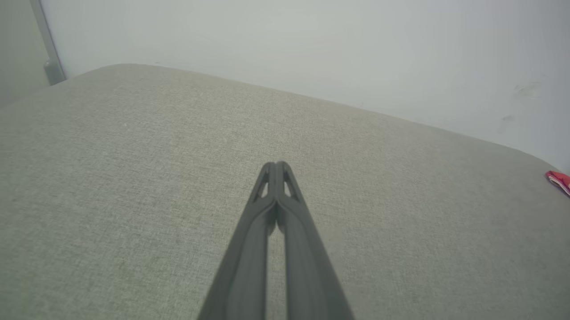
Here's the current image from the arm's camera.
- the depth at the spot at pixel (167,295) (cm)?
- About 14.9 centimeters.
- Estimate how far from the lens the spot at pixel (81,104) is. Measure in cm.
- It's about 28.8 centimeters away.
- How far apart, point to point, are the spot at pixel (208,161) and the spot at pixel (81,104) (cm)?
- They're about 21.6 centimeters apart.
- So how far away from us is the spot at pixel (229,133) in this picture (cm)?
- That's 29.0 centimeters.
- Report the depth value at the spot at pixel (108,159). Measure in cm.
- It's roughly 21.9 centimeters from the lens.
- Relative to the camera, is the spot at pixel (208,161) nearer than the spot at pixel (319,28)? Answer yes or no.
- yes
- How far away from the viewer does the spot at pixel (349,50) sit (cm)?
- Depth: 58.9 centimeters.
